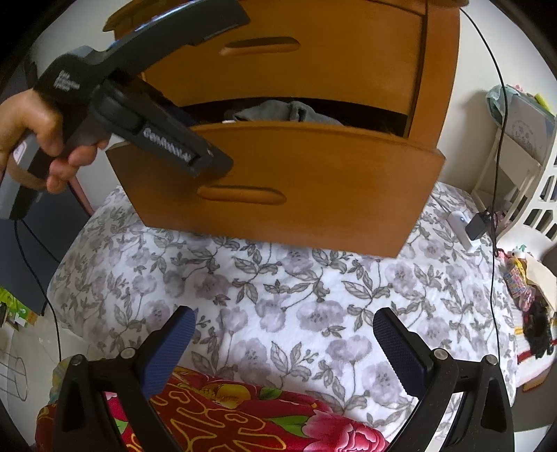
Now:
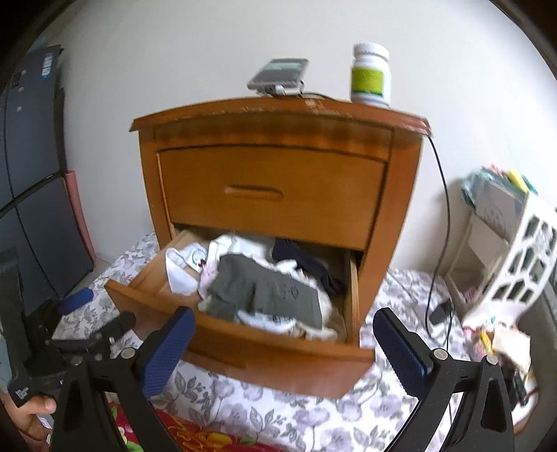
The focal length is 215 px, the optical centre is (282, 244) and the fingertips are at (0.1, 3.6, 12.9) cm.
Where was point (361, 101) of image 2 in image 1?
out of view
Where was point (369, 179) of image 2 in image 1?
[406, 29]
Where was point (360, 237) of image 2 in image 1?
[402, 96]
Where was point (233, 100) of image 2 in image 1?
out of view
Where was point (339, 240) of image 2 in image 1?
[376, 98]
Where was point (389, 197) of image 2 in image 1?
[432, 52]
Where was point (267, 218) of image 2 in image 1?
[280, 75]
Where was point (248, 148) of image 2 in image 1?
[250, 1]
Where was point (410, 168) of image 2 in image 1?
[453, 27]
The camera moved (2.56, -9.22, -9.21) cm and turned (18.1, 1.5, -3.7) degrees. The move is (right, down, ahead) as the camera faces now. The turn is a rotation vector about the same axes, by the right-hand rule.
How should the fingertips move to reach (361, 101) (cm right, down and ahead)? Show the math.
Same point in image 1: out of view, so can't triangulate
Estimated depth ≈ 21.9 cm
Right of the camera ≈ 10.4 cm
Down from the camera ≈ -18.8 cm
From the fingertips = (right, down, depth) − fingertips = (10.4, -18.8, 21.9) − (0.1, 3.6, 12.9) = (10.3, -22.4, 9.0) cm
Would closing now pinch that exact spot? no
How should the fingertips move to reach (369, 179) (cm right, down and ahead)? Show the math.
Same point in image 1: (406, 29)
Lens distortion: too large to triangulate
Estimated depth ≈ 27.3 cm
Right of the camera ≈ 12.2 cm
Down from the camera ≈ -9.1 cm
From the fingertips = (right, down, depth) − fingertips = (12.2, -9.1, 27.3) − (0.1, 3.6, 12.9) = (12.1, -12.7, 14.4) cm
Would closing now pinch that exact spot? no
